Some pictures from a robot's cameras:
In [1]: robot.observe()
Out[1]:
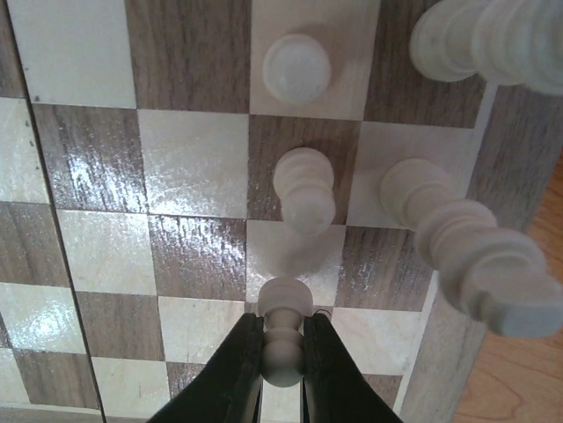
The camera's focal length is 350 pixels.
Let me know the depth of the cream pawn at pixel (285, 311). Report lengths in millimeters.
Approximately 92 mm
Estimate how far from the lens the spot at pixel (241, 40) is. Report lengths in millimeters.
Approximately 83 mm
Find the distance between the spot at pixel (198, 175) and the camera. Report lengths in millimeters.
Approximately 97 mm
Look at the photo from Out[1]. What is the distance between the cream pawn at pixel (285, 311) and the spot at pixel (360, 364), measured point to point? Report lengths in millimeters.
Approximately 54 mm
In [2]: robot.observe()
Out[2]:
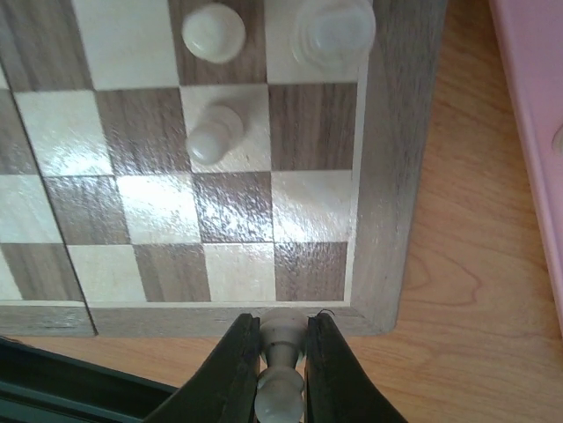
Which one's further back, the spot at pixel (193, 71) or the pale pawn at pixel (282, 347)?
The spot at pixel (193, 71)
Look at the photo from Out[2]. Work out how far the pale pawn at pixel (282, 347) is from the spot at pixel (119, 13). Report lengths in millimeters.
Approximately 110 mm
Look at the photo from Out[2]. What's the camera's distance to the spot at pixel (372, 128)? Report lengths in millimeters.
Approximately 120 mm
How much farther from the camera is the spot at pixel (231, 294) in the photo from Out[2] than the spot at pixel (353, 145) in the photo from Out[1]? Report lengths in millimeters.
60 mm
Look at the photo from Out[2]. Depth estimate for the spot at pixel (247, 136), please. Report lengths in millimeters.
Approximately 122 mm
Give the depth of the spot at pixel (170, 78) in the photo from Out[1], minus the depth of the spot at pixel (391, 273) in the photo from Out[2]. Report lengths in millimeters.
-60 mm
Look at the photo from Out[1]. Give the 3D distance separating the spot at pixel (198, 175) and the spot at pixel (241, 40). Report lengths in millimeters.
Approximately 37 mm
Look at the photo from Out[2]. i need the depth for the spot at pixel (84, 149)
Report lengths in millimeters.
Approximately 125 mm
